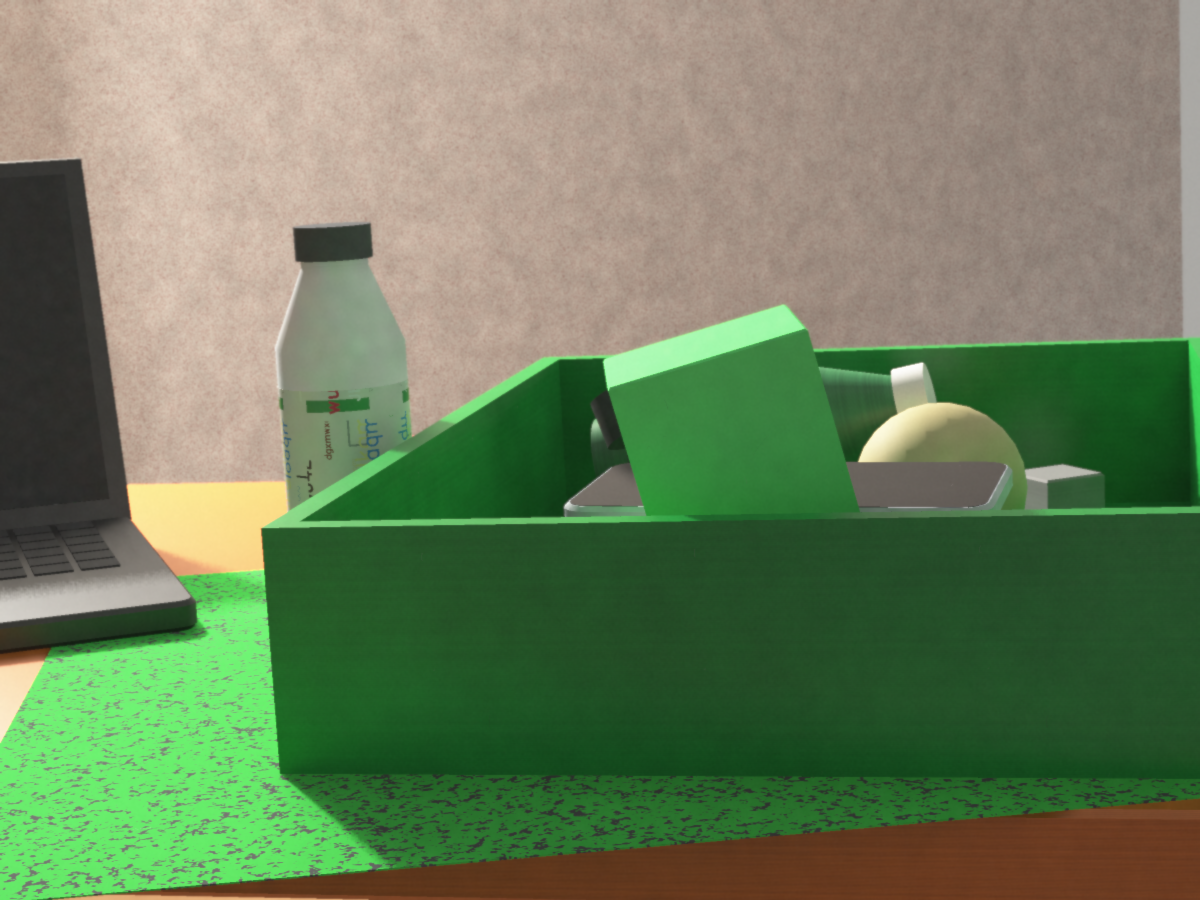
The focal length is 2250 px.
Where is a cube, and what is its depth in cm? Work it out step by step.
Location: (731, 421)
Opposite edges: (630, 463), (829, 406)
Apparent span = sqrt((829 - 630)^2 + (463 - 406)^2) = 207 px
Actual span ≈ 6.2 cm
Distance from the camera = focal length * actual span / apparent span = 2250 * 6.2 / 207 = 67.4 cm
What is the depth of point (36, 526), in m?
1.035
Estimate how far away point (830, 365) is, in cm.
101.5
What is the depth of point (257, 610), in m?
0.892
